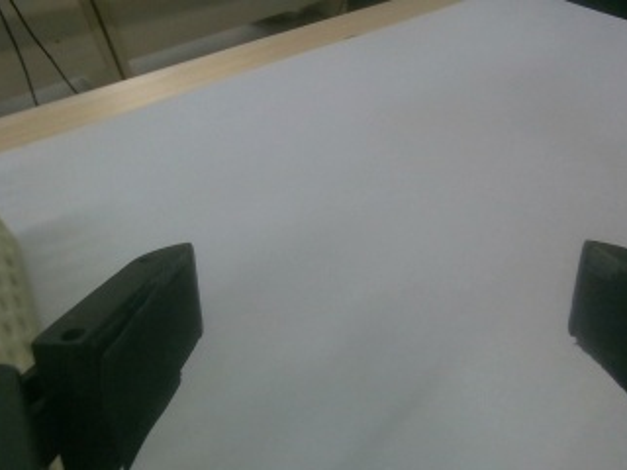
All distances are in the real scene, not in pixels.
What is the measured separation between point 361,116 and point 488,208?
0.444 feet

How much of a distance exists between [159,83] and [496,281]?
377 millimetres

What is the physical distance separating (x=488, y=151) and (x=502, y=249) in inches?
3.87

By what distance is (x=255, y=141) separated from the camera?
332 mm

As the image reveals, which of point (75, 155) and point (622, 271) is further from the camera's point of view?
point (75, 155)

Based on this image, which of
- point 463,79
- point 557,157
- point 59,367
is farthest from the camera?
point 463,79

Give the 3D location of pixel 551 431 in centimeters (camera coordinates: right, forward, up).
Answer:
(10.4, 17.7, -8.6)

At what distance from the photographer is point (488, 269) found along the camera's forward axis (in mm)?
237

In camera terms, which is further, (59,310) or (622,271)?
(59,310)

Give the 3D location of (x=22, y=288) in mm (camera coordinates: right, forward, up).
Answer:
(-150, 230, -28)

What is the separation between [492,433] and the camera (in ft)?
0.583

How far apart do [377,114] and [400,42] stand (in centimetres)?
14.5

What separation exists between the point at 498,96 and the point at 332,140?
6.31 inches

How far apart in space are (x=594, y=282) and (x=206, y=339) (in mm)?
181

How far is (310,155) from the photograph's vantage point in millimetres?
317

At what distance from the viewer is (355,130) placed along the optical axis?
33.6cm

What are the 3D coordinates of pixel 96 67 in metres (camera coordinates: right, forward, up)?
(-0.660, 1.345, 0.514)

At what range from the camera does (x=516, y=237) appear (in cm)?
25.2

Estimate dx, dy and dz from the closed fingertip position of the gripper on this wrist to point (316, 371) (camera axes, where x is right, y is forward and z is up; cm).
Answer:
(-1.6, 9.0, -5.7)

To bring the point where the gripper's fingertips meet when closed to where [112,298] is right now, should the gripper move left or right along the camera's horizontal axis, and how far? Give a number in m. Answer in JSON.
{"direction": "left", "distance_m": 0.051}

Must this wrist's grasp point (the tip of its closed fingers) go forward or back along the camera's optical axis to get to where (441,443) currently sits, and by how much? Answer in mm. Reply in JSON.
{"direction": "forward", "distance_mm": 65}

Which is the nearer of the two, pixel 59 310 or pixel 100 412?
pixel 100 412

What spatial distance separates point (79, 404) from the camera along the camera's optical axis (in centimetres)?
6.3

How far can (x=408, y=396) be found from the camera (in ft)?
0.628

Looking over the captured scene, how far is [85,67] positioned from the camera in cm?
132.2

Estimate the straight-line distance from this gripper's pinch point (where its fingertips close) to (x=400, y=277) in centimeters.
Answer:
12.9

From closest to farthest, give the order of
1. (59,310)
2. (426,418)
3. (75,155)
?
(426,418)
(59,310)
(75,155)
